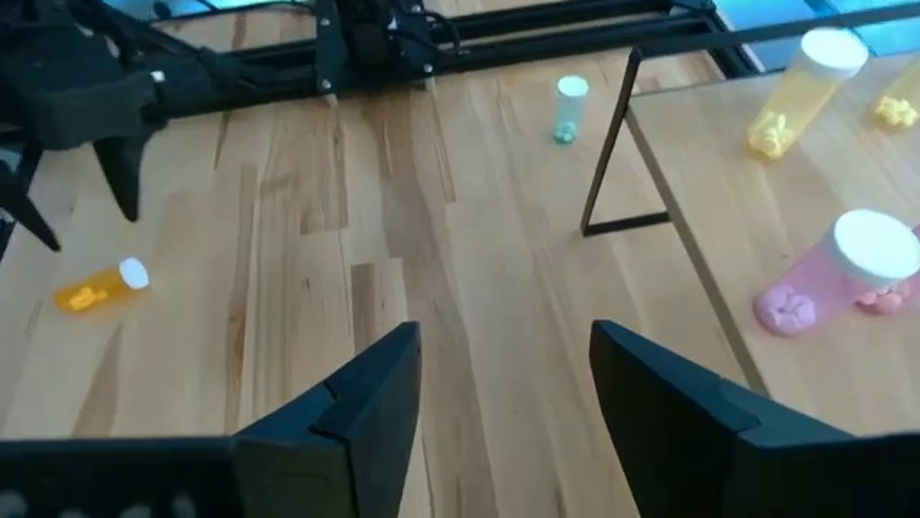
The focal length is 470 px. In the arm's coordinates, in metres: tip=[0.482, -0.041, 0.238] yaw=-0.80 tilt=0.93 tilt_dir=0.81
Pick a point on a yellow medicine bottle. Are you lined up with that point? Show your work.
Yellow medicine bottle: pixel (831, 55)
Where the gripper would land, going straight down: (506, 480)
Error right in the image ~ 0.145 m
Error up in the image ~ 0.139 m
Image right, in the arm's axes = (cos(yaw), sin(yaw)) = (cos(-0.80), sin(-0.80)) = (0.697, -0.717)
Image up, in the arm's axes = (-sin(yaw), cos(yaw)) = (0.717, 0.697)
Move = error right * image right + error up * image up = 0.145 * (0.697, -0.717) + 0.139 * (0.717, 0.697) = (0.201, -0.007) m
Goal = tip + move = (0.482, -0.041) + (0.201, -0.007) = (0.683, -0.048) m
Distance to move = sqrt(0.201**2 + (-0.007)**2) = 0.201 m
Lined up (within 0.02 m)? 0.201 >= 0.02, so no
